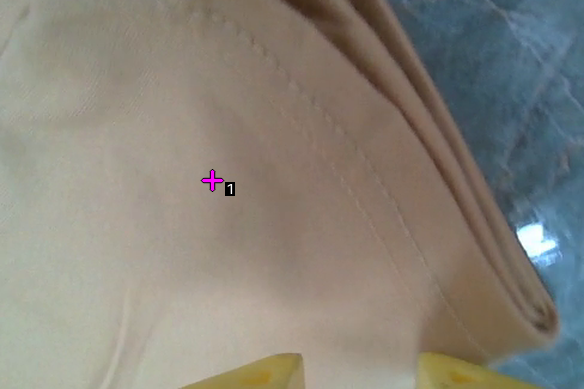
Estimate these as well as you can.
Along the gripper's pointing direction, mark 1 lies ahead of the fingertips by 24 millimetres.
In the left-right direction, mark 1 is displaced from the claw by 32 millimetres to the left.
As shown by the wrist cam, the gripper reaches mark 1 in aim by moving up.
